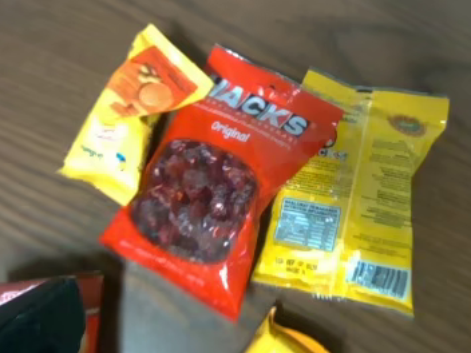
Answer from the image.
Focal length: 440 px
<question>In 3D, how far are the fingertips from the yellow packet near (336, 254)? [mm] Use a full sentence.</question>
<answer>The gap from the gripper tips to the yellow packet near (336, 254) is around 209mm.</answer>
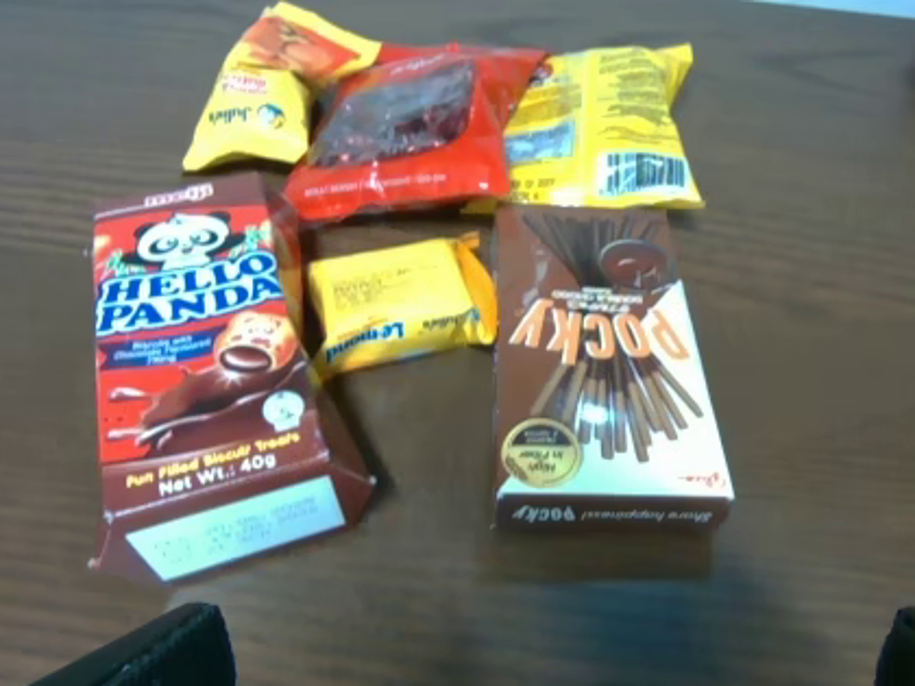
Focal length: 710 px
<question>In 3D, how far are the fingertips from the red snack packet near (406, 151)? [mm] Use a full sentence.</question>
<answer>The gap from the gripper tips to the red snack packet near (406, 151) is around 262mm.</answer>
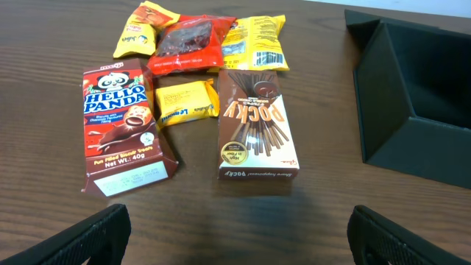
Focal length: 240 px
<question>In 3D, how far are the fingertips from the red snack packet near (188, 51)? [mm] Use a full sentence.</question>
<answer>The gap from the gripper tips to the red snack packet near (188, 51) is around 261mm.</answer>
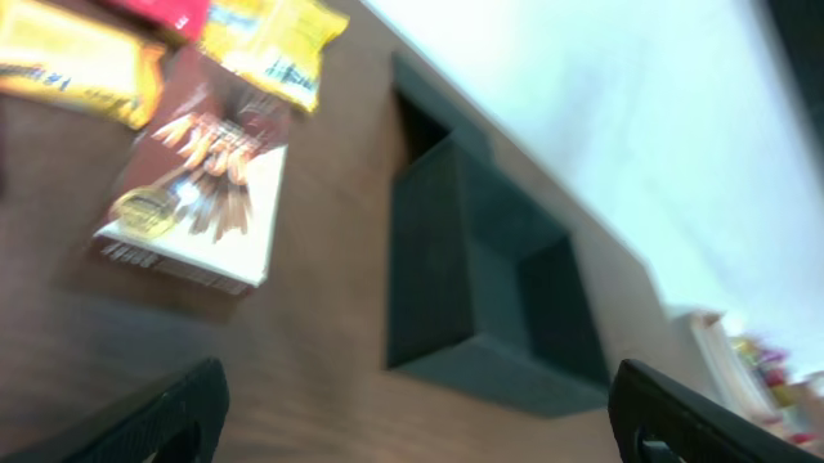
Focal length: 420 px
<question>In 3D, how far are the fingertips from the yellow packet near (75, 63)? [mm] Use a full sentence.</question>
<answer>The gap from the gripper tips to the yellow packet near (75, 63) is around 224mm.</answer>
